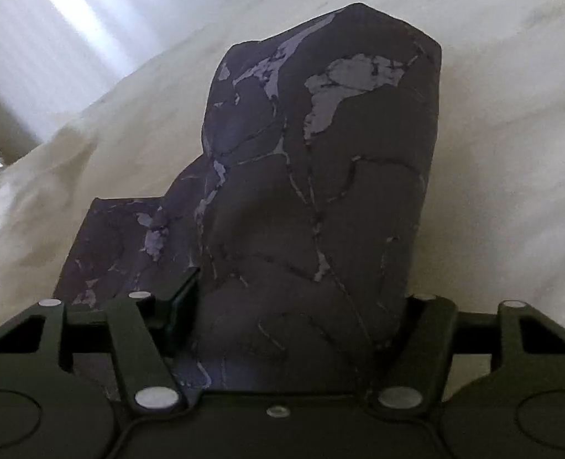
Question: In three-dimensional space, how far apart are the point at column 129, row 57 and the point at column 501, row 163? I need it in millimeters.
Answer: 1427 mm

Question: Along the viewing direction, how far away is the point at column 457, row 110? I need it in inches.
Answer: 10.0 in

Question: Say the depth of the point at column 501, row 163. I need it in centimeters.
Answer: 20.8 cm

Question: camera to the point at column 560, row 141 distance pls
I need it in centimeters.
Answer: 18.9 cm

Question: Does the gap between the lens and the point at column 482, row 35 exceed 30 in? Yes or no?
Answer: no

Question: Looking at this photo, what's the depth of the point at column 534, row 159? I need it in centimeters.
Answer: 19.4 cm

